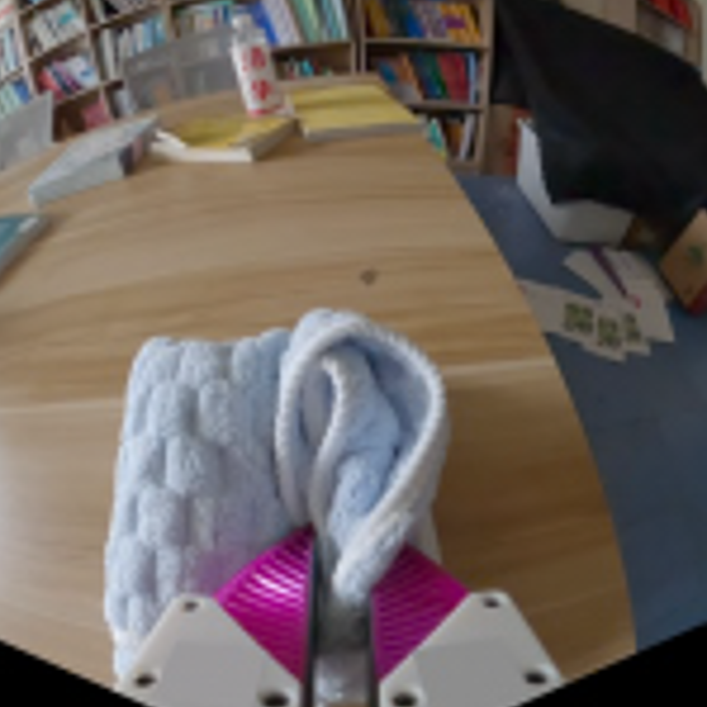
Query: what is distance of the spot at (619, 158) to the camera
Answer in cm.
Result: About 122.5cm.
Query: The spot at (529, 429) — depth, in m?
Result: About 0.251m.
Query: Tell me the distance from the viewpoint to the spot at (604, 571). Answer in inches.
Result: About 7.3in.
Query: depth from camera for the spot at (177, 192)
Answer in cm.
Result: About 48.7cm.
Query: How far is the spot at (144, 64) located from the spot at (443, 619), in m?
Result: About 1.611m.
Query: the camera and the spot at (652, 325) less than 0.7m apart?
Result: Nope.
